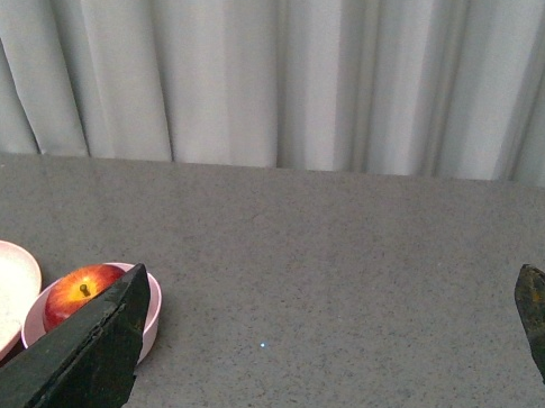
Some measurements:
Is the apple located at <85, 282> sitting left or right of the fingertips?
Left.
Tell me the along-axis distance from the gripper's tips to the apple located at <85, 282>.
Looks like 8.7 inches.
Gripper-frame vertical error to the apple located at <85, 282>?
It's 8.4 inches down in the gripper's frame.
